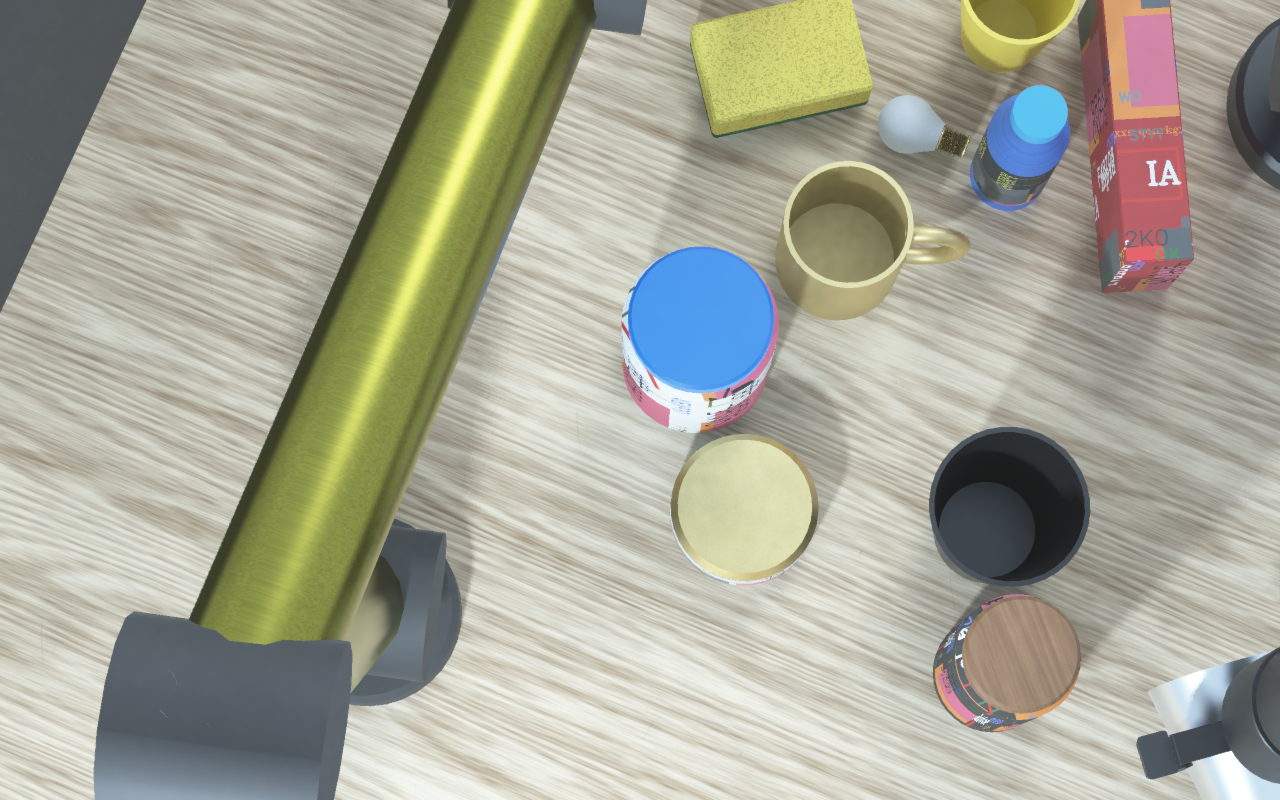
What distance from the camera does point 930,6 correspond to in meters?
1.835

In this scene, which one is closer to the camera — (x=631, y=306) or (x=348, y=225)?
(x=631, y=306)

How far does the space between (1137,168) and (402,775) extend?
21.42 inches

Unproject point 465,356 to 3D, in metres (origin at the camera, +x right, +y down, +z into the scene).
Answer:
(-0.103, -0.026, 1.799)

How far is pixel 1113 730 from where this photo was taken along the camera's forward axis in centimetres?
176.5

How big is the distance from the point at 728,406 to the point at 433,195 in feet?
1.411

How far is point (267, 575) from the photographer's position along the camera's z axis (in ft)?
4.057

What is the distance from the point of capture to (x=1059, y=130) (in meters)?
1.674

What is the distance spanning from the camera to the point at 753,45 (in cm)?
179.3

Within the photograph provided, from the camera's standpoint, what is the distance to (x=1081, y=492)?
1.679 m

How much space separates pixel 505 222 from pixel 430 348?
76 mm

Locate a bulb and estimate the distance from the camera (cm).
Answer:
(917, 128), 178.9 cm

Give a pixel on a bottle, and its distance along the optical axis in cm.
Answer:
(1021, 148), 169.8 cm

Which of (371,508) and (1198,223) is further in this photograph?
(1198,223)

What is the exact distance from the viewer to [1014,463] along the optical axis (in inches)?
68.44

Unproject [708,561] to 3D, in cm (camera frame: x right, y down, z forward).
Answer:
(3.9, 9.2, 174.5)

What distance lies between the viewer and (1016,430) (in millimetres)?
1682

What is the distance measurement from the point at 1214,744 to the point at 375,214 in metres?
0.555

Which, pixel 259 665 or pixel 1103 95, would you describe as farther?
pixel 1103 95
